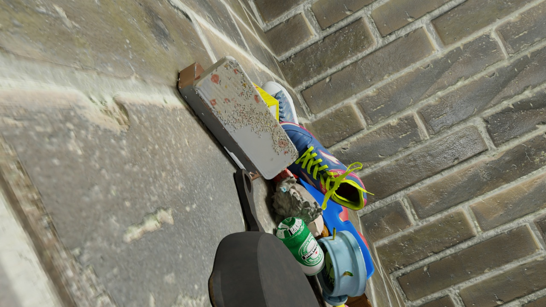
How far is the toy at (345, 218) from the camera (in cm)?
109.4
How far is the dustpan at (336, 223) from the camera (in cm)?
91.6
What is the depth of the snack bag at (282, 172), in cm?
79.2
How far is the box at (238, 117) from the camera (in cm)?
62.7
